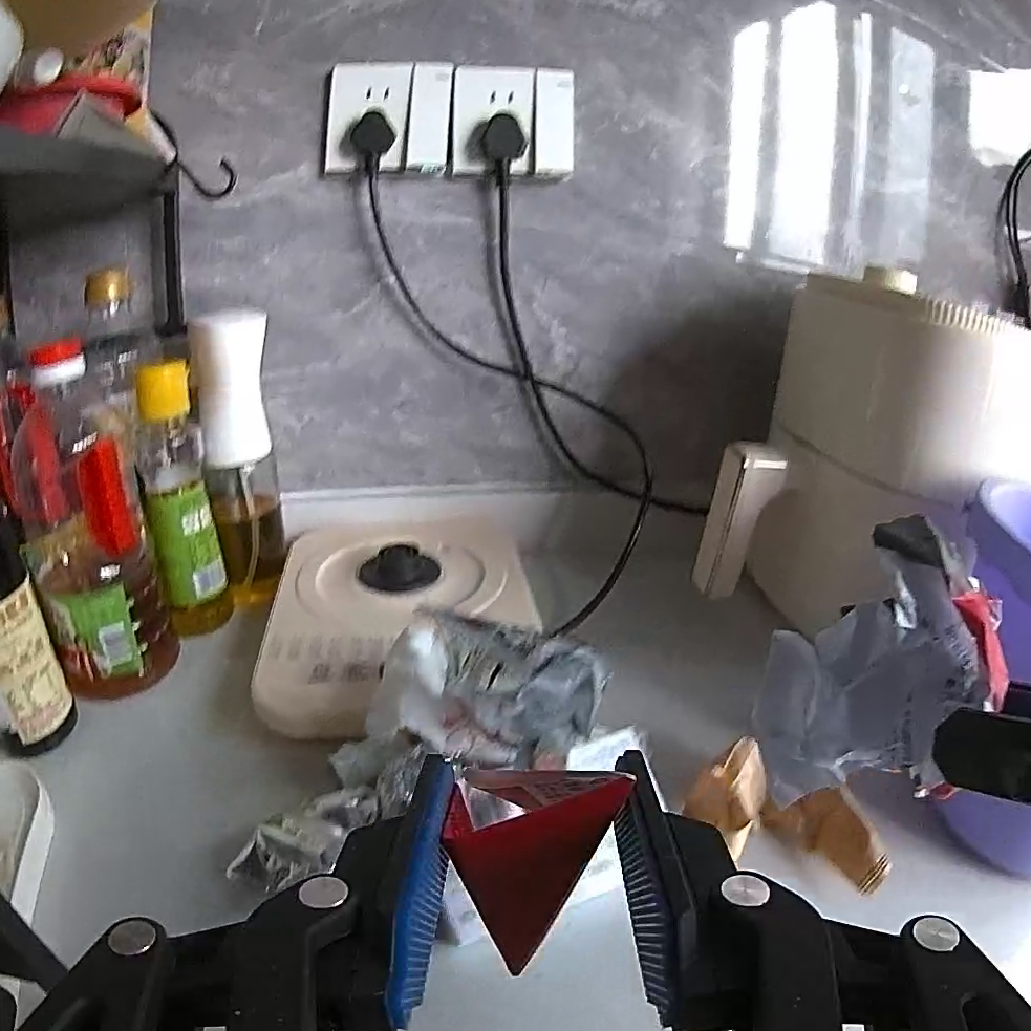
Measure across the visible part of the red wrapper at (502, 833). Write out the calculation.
True span ≈ 2.6 cm
Endpoints: (452, 802), (579, 880)
Apparent span = √((579 - 452)² + (880 - 802)²) = 149 px
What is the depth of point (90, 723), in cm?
32.5
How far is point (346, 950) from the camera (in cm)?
7.1
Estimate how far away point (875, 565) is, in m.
0.365
